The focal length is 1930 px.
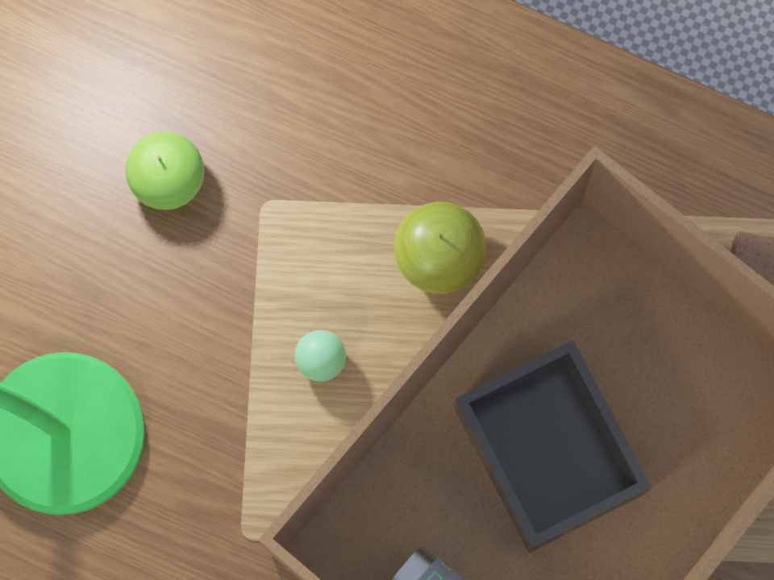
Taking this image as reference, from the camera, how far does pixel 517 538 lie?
4.863 feet

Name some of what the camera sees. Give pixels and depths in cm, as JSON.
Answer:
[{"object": "ball", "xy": [320, 355], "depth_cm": 147.9}]

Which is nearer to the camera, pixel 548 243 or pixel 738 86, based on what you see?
pixel 548 243

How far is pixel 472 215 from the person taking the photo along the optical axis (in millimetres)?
1502

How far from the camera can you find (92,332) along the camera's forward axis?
152.7cm

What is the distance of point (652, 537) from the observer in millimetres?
1481

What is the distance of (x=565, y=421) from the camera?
149.9 centimetres

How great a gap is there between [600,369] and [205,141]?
366 mm

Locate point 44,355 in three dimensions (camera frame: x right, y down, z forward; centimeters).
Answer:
(-26.8, 5.1, 151.0)

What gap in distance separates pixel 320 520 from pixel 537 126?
362mm

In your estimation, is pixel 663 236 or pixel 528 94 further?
pixel 528 94

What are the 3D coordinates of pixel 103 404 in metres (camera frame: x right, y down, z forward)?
(-0.220, 0.089, 1.496)

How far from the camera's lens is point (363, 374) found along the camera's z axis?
4.971ft

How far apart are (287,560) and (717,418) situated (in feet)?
1.199

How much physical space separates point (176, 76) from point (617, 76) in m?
0.359

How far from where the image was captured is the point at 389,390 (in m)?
1.391

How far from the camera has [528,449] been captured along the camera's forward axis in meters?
1.494
